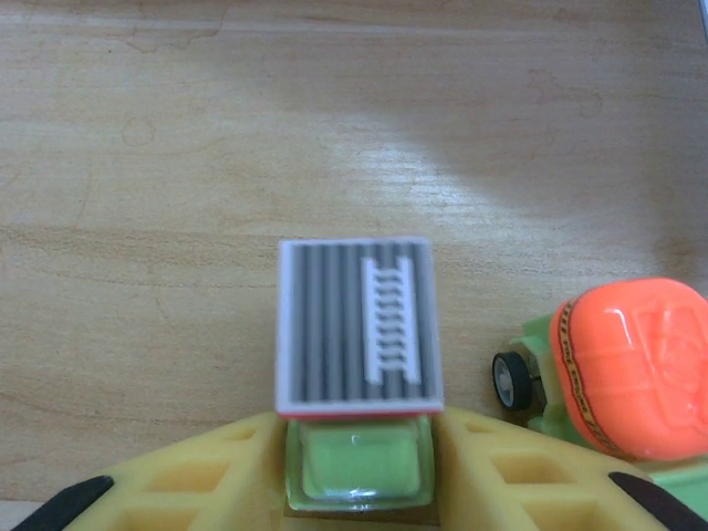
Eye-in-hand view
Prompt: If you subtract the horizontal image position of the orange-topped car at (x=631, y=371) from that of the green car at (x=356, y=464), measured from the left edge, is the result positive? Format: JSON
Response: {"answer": "no"}

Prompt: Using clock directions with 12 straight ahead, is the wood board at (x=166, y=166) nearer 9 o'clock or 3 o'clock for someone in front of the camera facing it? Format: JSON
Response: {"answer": "3 o'clock"}

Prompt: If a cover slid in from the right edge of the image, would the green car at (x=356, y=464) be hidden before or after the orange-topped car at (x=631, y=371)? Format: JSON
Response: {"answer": "after"}

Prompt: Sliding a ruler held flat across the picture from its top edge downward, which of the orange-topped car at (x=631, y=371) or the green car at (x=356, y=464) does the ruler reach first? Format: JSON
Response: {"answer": "the orange-topped car"}

